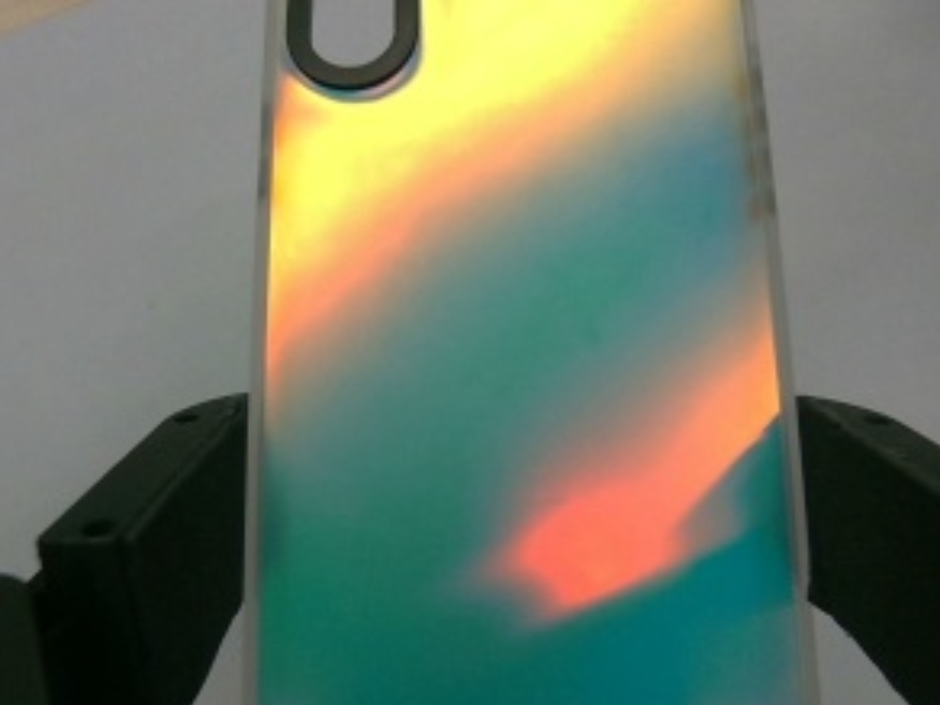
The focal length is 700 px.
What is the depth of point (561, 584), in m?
0.080
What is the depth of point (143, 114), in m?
0.252
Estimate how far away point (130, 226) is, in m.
0.224
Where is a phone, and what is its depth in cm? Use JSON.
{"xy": [526, 610], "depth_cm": 7.9}
